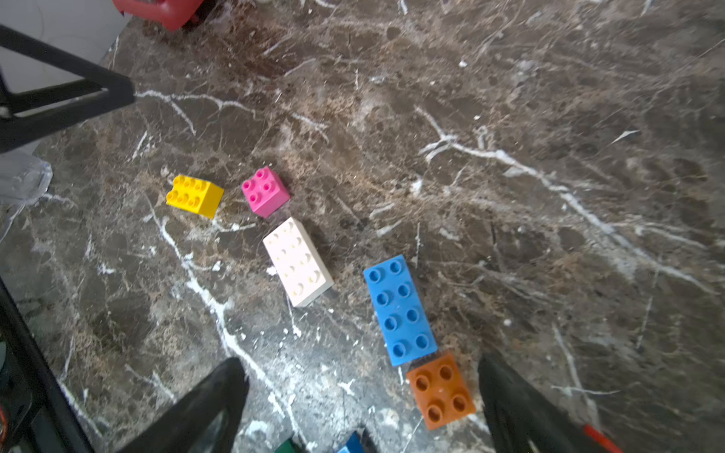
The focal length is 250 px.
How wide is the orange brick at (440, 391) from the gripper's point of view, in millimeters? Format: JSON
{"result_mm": 33}
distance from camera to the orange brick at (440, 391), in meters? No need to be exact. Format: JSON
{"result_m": 0.16}
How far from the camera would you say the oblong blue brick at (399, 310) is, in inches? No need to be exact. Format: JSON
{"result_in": 7}
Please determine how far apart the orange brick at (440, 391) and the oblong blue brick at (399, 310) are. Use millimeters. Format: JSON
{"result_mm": 51}
